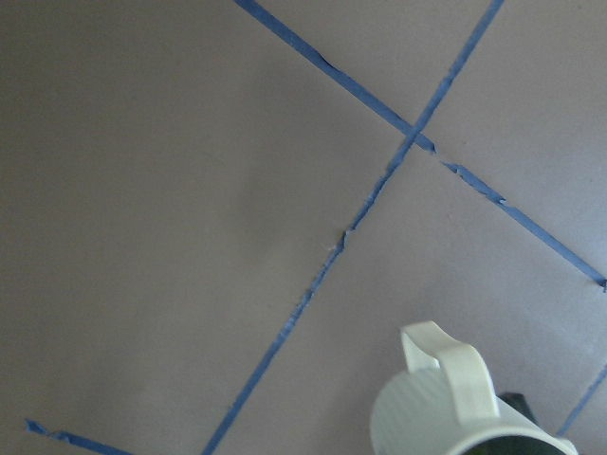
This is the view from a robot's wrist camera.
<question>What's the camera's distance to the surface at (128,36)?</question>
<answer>0.331 meters</answer>
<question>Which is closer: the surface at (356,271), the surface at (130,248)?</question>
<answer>the surface at (130,248)</answer>
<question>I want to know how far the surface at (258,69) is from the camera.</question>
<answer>0.360 meters</answer>
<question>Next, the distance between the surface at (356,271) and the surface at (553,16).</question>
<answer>0.302 meters</answer>
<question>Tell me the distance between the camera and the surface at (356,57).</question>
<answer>0.377 meters</answer>
